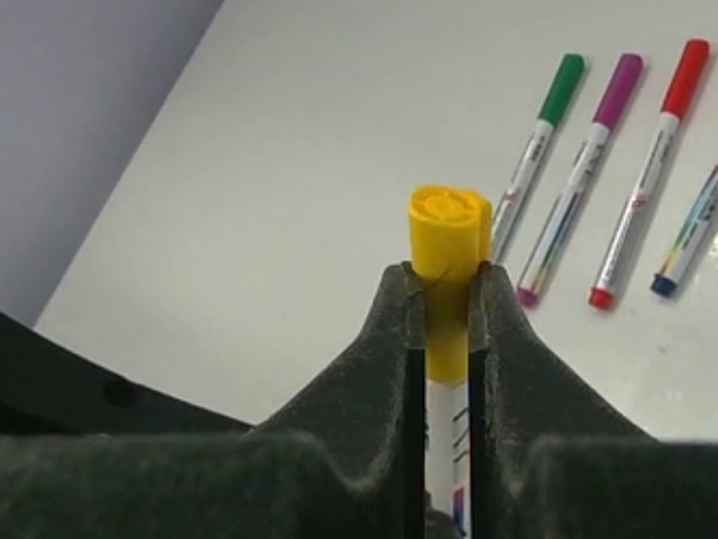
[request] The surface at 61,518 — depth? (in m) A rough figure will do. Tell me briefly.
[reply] The surface at 61,518 has a depth from the camera of 0.04 meters.
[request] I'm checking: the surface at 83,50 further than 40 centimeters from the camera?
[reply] yes
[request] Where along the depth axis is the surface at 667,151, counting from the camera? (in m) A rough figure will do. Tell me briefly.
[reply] The surface at 667,151 has a depth from the camera of 0.39 meters.
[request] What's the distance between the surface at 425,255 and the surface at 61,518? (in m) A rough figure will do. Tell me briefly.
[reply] Going straight from the surface at 425,255 to the surface at 61,518 covers 0.10 meters.
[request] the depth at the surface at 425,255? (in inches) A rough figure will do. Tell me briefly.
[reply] The z-distance from the camera to the surface at 425,255 is 5 inches.
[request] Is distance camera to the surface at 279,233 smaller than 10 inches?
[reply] no
